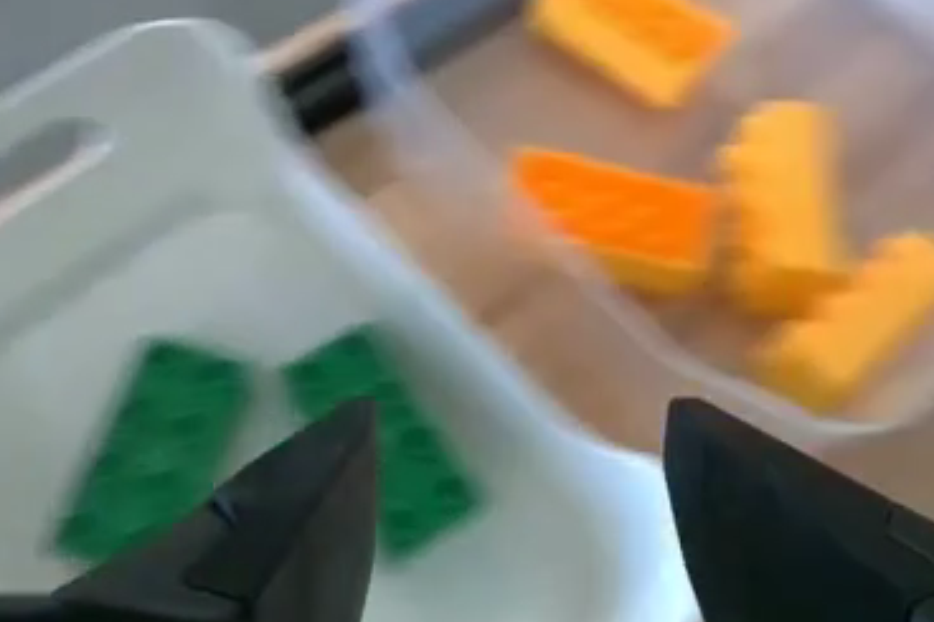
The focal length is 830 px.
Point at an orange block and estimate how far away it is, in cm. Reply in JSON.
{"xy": [831, 349], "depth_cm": 23.8}
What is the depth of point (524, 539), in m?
0.244
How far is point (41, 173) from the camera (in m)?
0.237
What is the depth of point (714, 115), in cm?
31.3
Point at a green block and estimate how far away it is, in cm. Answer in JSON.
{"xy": [184, 399], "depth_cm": 23.7}
